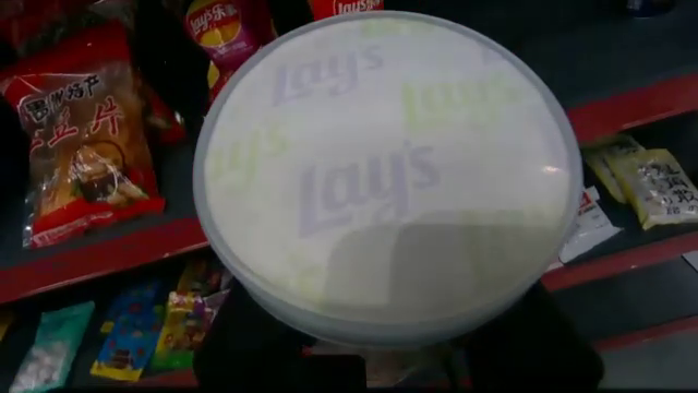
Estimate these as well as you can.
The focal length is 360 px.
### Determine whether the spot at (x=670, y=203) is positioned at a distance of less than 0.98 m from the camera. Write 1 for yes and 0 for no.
1

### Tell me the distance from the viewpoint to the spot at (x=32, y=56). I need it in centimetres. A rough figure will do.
47 cm

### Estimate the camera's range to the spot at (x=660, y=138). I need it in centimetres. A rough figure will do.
82 cm

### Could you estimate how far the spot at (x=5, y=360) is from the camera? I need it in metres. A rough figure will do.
0.83 m

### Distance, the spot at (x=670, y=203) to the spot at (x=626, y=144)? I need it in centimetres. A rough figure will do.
18 cm

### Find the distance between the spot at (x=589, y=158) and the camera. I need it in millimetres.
820 mm

